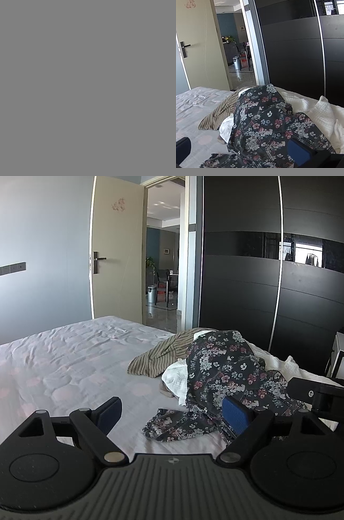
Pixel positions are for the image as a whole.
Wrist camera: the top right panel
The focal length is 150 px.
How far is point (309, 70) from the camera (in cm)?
160.0
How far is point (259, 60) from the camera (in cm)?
205.6
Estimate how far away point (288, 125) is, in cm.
47.6
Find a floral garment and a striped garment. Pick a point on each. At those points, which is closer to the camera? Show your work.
Floral garment: pixel (263, 126), depth ~ 50.4 cm
Striped garment: pixel (220, 114), depth ~ 78.5 cm
Depths: 50.4 < 78.5
Answer: floral garment
